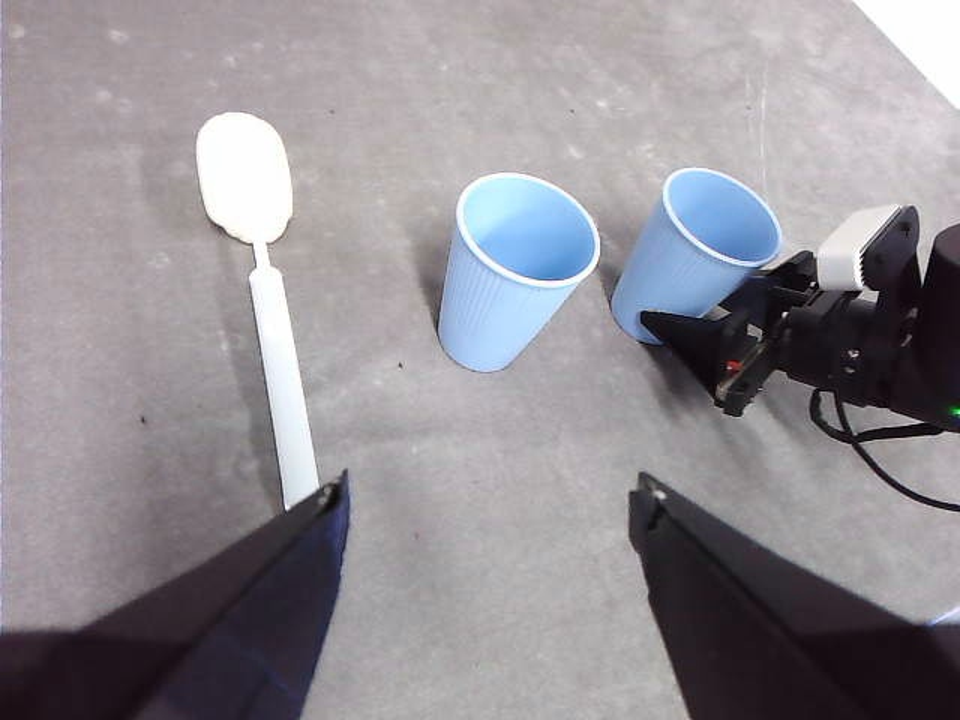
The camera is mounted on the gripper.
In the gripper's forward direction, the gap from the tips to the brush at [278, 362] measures 256 mm.
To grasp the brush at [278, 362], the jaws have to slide left.
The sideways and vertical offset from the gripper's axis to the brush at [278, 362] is 121 mm left and 65 mm down.
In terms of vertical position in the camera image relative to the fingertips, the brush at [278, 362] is further up.
